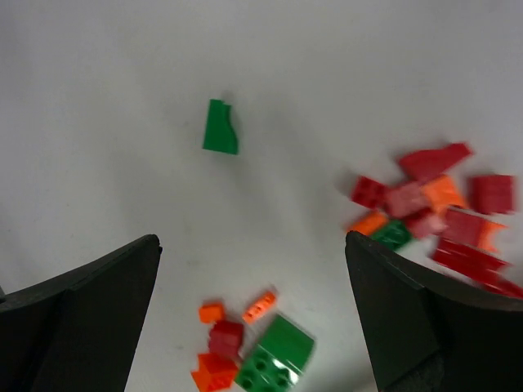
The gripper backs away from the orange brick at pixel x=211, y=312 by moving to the right.
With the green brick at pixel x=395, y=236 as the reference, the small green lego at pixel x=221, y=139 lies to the left in the picture.
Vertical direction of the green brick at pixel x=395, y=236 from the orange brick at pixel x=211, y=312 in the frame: up
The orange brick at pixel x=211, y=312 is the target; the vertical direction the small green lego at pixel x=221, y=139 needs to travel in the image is down.
